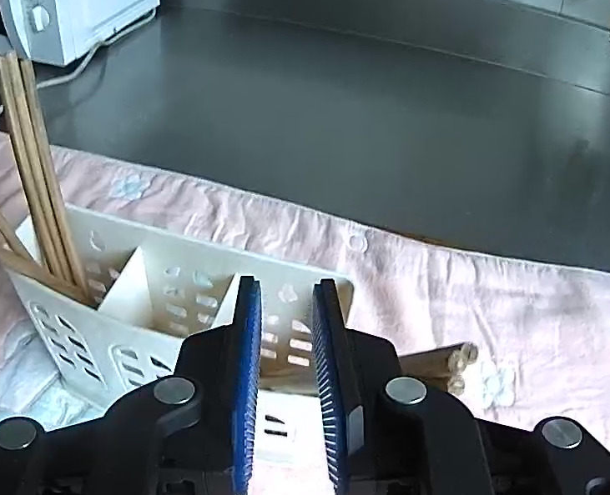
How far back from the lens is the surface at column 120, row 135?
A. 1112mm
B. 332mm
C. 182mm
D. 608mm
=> D
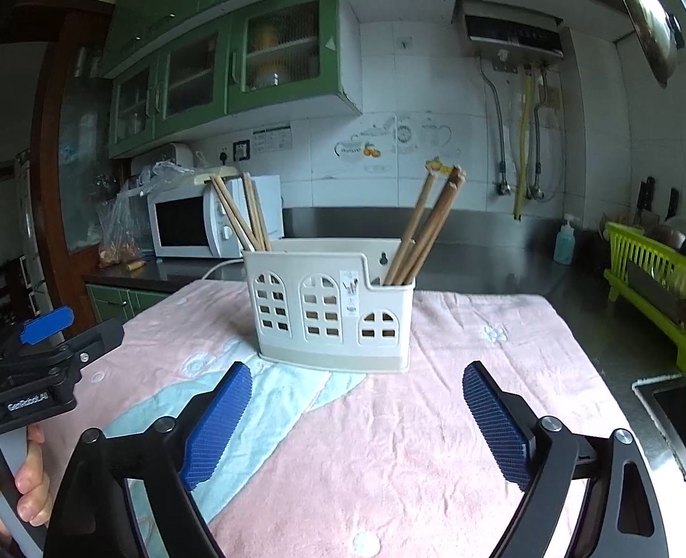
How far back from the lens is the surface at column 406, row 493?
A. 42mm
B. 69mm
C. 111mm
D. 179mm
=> D
